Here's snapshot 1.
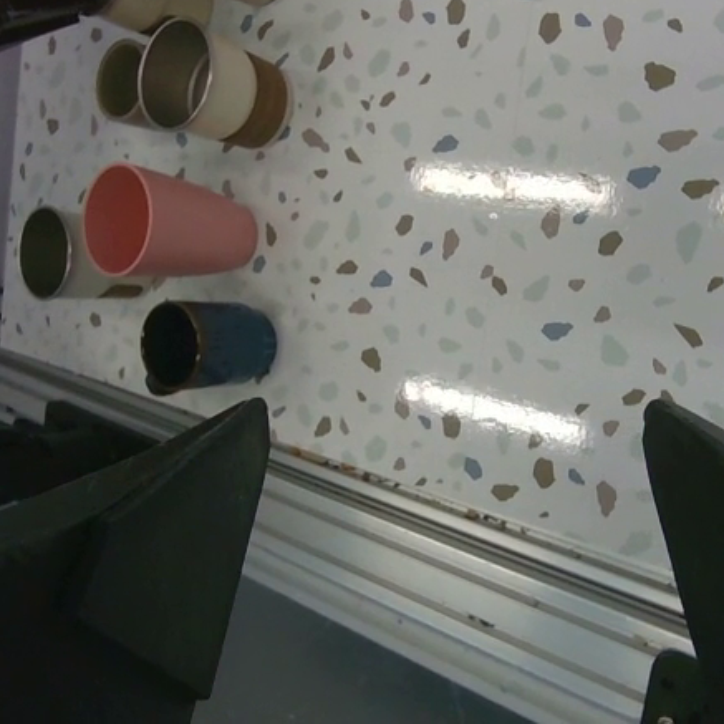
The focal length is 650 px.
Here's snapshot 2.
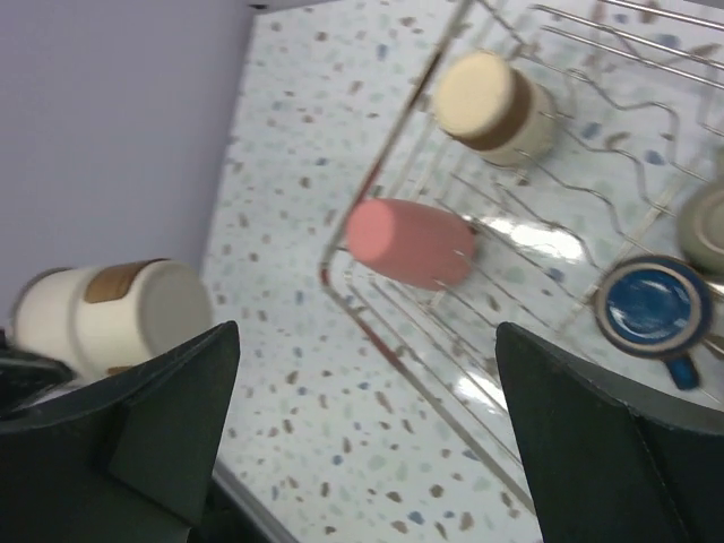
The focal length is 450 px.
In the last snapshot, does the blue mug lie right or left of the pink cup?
right
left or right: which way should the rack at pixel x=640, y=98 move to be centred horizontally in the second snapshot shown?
left
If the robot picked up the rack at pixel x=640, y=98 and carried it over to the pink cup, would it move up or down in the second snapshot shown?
down
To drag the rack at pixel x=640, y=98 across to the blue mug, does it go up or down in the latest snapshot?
down
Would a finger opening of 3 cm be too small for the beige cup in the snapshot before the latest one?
yes
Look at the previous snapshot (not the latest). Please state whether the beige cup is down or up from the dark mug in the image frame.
up
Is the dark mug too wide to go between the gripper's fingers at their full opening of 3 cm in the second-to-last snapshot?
yes
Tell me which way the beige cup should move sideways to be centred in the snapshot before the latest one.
right
